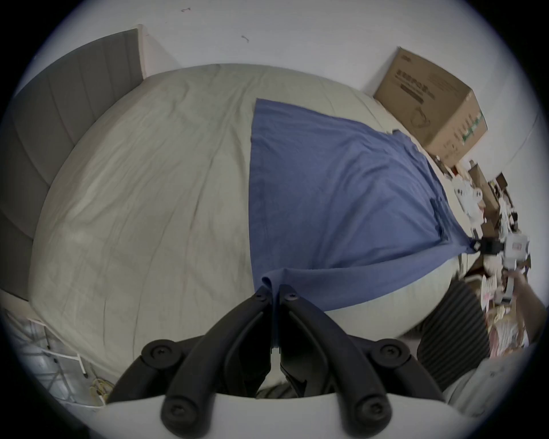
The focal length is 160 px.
measured distance the point at (235, 96) to the point at (378, 95) (cm) = 109
measured distance the point at (252, 113) to the point at (171, 337) (cm) = 41
measured distance the point at (270, 178) to the point at (177, 323) (cm) = 22
the point at (270, 178) depth from viewpoint (cm) = 23
